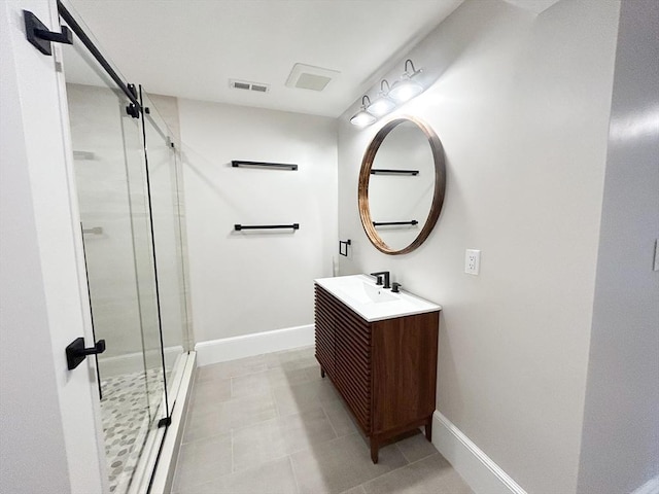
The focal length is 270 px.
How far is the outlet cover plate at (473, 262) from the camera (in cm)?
130.7
